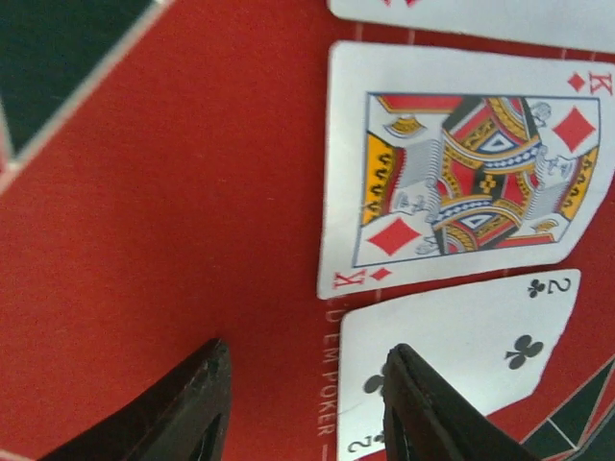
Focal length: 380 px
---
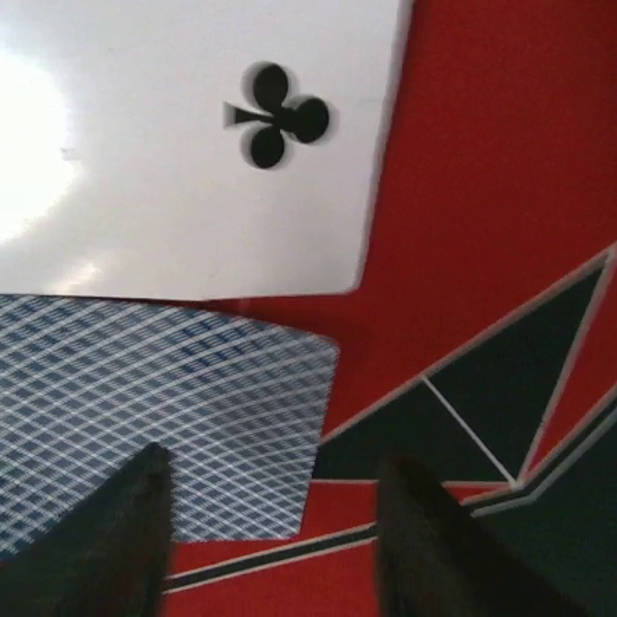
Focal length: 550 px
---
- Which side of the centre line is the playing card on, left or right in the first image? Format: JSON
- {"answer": "right"}
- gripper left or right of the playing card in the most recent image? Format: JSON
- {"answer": "right"}
